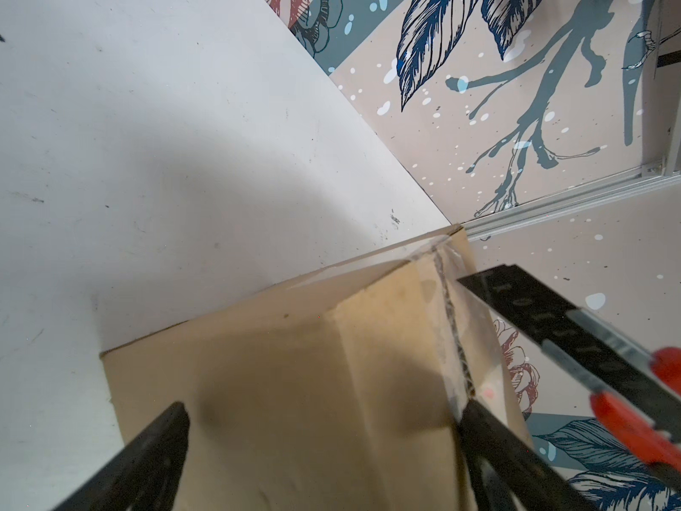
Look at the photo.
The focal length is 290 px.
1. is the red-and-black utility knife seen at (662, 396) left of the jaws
No.
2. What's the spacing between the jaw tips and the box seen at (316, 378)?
39 mm.
